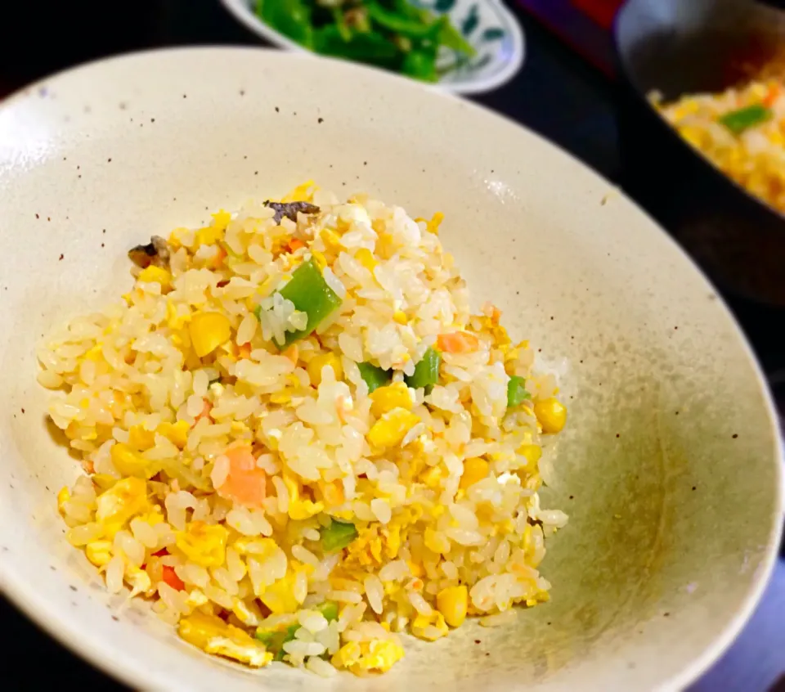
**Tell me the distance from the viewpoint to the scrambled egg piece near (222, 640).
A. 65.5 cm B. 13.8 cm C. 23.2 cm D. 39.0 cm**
C.

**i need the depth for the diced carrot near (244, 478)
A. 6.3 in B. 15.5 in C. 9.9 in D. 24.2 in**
C.

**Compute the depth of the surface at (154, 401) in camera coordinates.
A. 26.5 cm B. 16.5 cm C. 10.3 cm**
A.

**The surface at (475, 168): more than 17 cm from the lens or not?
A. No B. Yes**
B.

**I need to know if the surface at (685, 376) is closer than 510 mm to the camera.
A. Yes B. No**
A.

